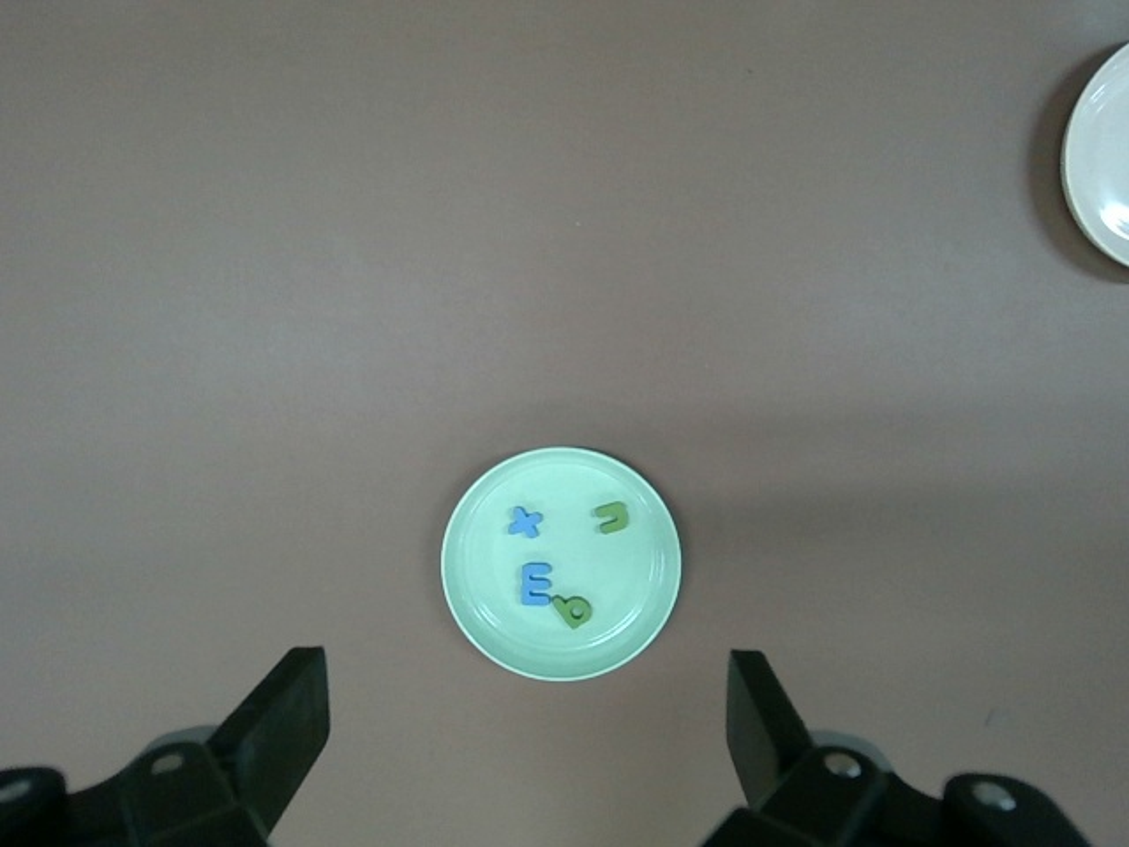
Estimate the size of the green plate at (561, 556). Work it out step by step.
Actual span ≈ 20.0 cm
Edges: (441, 564), (680, 564)
Apparent span = 680 - 441 = 239 px
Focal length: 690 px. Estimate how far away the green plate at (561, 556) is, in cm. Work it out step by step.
Distance = focal length * actual span / apparent span = 690 * 20.0 / 239 = 57.7 cm
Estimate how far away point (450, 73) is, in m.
0.562
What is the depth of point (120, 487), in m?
0.589
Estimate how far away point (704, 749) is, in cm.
61.4
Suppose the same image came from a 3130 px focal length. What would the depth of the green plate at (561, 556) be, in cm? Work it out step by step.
Distance = focal length * actual span / apparent span = 3130 * 20.0 / 239 = 261.9 cm
